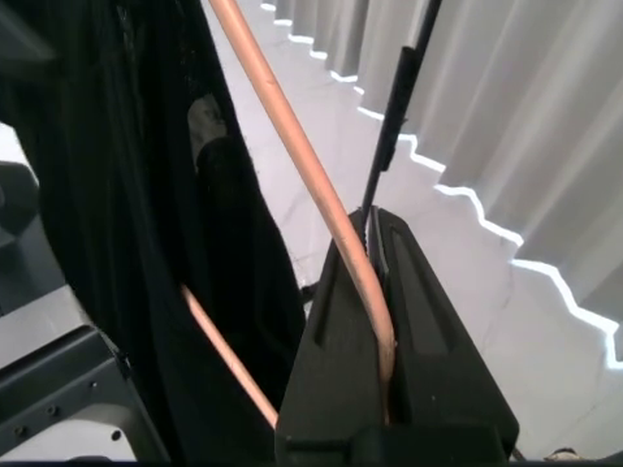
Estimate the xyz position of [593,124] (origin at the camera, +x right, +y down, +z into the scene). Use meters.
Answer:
(0.764, -0.296, 1.086)

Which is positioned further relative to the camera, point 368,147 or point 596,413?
point 368,147

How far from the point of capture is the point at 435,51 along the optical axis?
1.48 m

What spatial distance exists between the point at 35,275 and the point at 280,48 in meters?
2.02

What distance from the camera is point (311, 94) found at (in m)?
1.95

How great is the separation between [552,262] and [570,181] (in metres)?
0.30

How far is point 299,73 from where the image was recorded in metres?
2.04

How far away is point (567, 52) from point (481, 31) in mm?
294

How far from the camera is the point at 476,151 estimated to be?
4.845ft

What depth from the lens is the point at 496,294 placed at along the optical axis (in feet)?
4.38

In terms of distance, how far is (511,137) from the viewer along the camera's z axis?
1345mm

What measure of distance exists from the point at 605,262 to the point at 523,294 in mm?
265

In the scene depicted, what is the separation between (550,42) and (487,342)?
875 mm

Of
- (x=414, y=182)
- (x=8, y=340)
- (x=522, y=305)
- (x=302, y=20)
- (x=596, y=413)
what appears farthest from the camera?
(x=302, y=20)

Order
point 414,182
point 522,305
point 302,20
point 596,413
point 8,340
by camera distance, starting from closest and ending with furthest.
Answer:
point 8,340 < point 596,413 < point 522,305 < point 414,182 < point 302,20

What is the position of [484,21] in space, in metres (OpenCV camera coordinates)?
(0.537, -0.657, 1.264)

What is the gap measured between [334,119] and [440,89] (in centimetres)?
50.1

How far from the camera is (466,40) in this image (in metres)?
1.34

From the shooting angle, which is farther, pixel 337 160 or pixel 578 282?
pixel 337 160

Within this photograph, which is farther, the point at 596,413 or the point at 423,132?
the point at 423,132

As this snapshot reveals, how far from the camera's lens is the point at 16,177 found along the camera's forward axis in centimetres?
47.9

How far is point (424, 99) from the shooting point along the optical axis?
1.60 meters

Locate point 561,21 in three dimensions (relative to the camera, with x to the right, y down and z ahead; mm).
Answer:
(666, -566, 1073)
